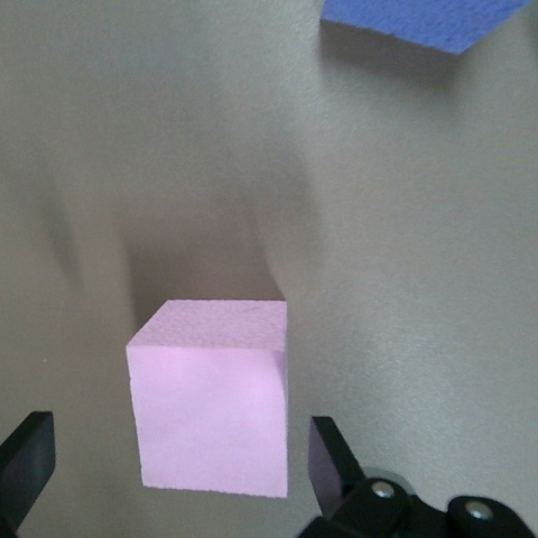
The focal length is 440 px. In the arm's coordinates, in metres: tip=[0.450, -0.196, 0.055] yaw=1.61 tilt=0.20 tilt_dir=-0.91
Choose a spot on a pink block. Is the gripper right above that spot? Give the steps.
Pink block: pixel (209, 414)
Going straight down, the gripper lands at: (185, 431)
Gap right in the picture ≈ 0.009 m
Gap up in the picture ≈ 0.008 m
Picture right, in the arm's axes = (cos(yaw), sin(yaw)) = (cos(1.61), sin(1.61)) = (-0.039, 0.999)
Picture up, in the arm's axes = (-sin(yaw), cos(yaw)) = (-0.999, -0.039)
Move = gap right × picture right + gap up × picture up = 0.009 × (-0.039, 0.999) + 0.008 × (-0.999, -0.039) = (-0.008, 0.009) m
Goal = tip + move = (0.450, -0.196) + (-0.008, 0.009) = (0.442, -0.187) m
Length of the move = √((-0.008)² + 0.009²) = 0.012 m
Lined up (within 0.02 m)? 0.012 < 0.02, so yes
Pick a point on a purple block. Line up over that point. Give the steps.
Purple block: pixel (419, 19)
Going straight down, the gripper lands at: (185, 431)
Gap right in the picture ≈ 0.084 m
Gap up in the picture ≈ 0.151 m
Picture right, in the arm's axes = (cos(yaw), sin(yaw)) = (cos(1.61), sin(1.61)) = (-0.039, 0.999)
Picture up, in the arm's axes = (-sin(yaw), cos(yaw)) = (-0.999, -0.039)
Move = gap right × picture right + gap up × picture up = 0.084 × (-0.039, 0.999) + 0.151 × (-0.999, -0.039) = (-0.154, 0.078) m
Goal = tip + move = (0.450, -0.196) + (-0.154, 0.078) = (0.296, -0.118) m
Length of the move = √((-0.154)² + 0.078²) = 0.173 m
Lined up to begin with (within 0.02 m)? 0.173 ≥ 0.02, so no
